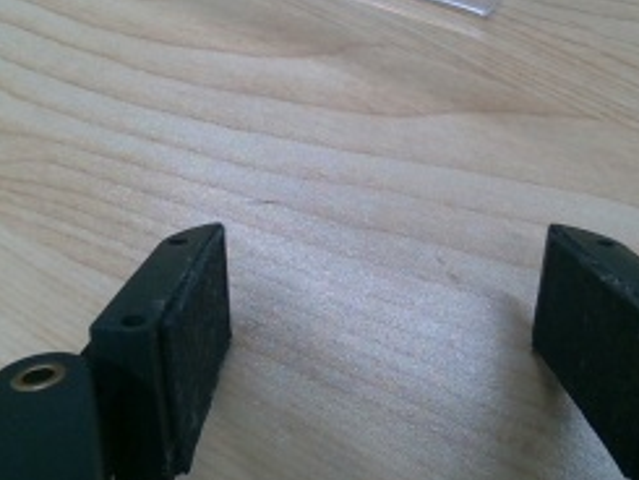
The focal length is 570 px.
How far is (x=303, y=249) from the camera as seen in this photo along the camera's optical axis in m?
0.12

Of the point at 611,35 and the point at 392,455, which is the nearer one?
the point at 392,455

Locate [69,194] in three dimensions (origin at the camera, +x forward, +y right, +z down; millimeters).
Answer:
(127, -55, -10)

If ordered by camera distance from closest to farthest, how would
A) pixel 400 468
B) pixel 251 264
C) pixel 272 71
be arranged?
pixel 400 468 → pixel 251 264 → pixel 272 71

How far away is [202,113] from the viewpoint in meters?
0.14

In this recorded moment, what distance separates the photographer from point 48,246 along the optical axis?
0.12 meters

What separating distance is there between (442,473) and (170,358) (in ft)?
0.18

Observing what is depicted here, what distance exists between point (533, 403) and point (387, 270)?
3.7 centimetres

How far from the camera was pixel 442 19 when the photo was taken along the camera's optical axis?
152 millimetres

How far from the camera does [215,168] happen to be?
0.426 feet

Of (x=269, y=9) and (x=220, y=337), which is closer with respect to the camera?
(x=220, y=337)

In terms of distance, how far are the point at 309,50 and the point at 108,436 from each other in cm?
11.3

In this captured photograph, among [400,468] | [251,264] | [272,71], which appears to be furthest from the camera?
[272,71]

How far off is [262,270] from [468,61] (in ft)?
0.25

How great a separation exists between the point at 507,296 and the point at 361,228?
0.03 meters

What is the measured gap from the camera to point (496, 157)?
0.13 metres

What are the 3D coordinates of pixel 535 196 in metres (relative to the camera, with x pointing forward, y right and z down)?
(0.124, 0.048, -0.010)

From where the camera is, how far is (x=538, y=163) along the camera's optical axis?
0.13 meters

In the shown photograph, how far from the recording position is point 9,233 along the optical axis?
12.3 cm

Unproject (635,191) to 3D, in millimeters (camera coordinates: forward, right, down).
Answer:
(124, 71, -11)

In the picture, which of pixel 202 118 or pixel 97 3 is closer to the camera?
pixel 202 118

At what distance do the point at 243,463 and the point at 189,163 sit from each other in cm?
6.7

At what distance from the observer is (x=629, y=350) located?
70 millimetres
